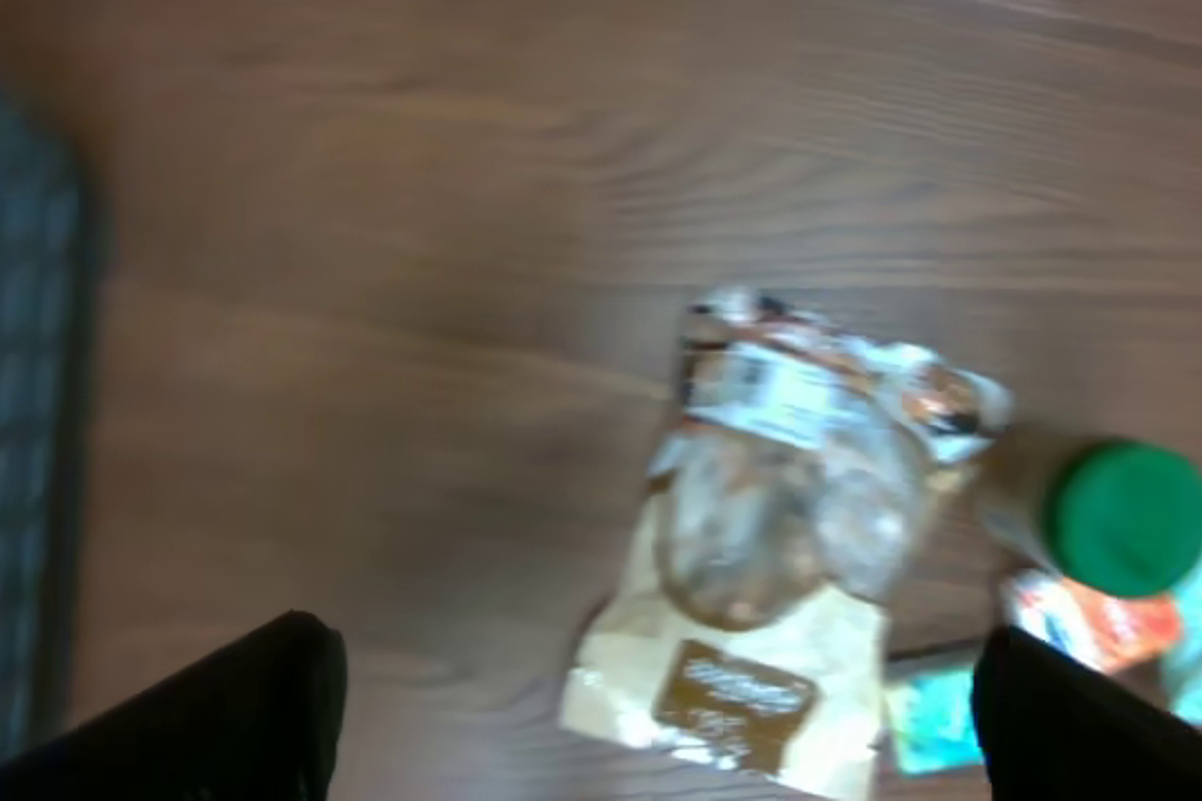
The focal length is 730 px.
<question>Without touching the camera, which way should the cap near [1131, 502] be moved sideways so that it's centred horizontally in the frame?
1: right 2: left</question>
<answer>2</answer>
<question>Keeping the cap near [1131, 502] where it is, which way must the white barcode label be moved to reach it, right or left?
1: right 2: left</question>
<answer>1</answer>
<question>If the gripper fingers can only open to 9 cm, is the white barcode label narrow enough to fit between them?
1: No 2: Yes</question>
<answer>2</answer>
